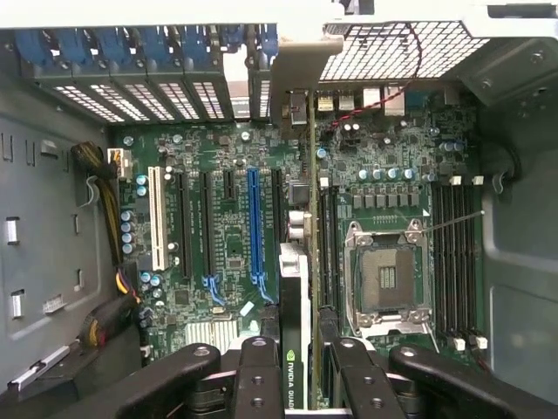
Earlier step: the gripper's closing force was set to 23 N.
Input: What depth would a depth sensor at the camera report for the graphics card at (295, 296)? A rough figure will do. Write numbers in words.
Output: thirteen centimetres
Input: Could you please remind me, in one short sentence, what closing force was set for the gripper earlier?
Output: The gripper's closing force was set to 23 N.
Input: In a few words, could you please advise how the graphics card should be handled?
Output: Hold it gently by its edges.
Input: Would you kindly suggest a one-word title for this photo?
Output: Hardware
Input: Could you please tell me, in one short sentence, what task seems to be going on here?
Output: A robot gripper seems to be installing or removing a graphics card in a computer.
